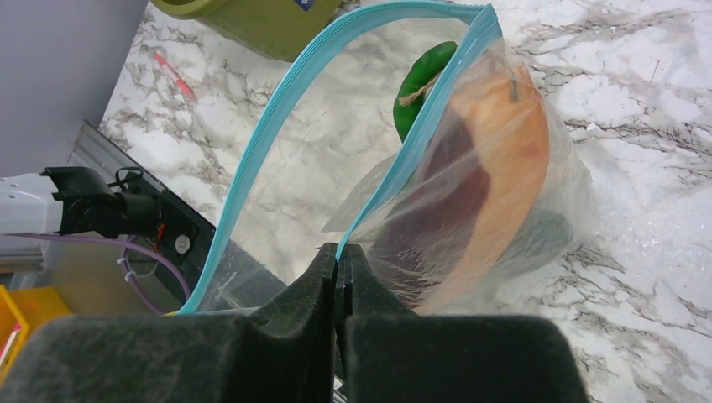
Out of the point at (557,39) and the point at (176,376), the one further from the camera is the point at (557,39).
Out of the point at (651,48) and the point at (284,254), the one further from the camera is the point at (284,254).
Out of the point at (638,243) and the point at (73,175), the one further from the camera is the point at (73,175).
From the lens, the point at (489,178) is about 16.6 centimeters away.
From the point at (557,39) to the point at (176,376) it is 41.6 centimeters.
